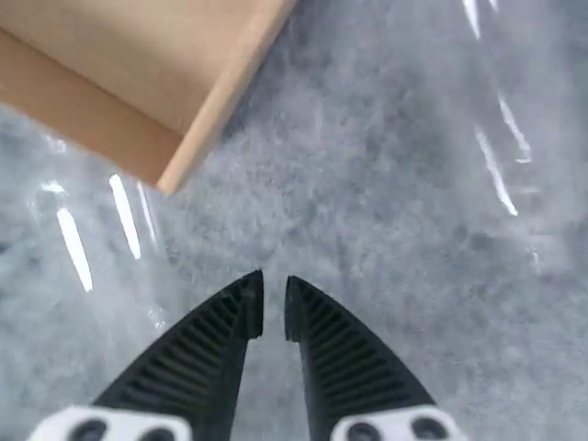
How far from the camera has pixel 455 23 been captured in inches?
5.90

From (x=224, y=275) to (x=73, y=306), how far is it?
74 mm

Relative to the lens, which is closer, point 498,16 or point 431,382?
point 498,16

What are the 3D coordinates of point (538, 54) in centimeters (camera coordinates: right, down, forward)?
(8.8, -6.2, 15.3)

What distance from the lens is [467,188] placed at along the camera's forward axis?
0.173m

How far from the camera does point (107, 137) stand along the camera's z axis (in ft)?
0.465

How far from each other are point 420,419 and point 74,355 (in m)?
0.189

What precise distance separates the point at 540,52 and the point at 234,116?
4.59 inches

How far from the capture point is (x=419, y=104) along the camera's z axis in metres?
0.160

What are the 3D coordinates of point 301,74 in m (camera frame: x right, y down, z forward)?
(0.000, -0.055, 0.157)

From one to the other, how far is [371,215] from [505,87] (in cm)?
7.0

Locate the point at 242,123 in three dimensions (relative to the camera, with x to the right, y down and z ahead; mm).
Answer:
(-24, -38, 163)

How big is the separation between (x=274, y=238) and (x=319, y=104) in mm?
60

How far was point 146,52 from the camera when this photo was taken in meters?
0.154

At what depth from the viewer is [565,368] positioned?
0.207 meters

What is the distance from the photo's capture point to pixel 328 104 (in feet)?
0.526

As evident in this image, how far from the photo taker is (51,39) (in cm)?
15.3

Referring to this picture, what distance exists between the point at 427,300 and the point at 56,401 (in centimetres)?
19.7

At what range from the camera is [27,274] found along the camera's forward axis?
7.45 inches
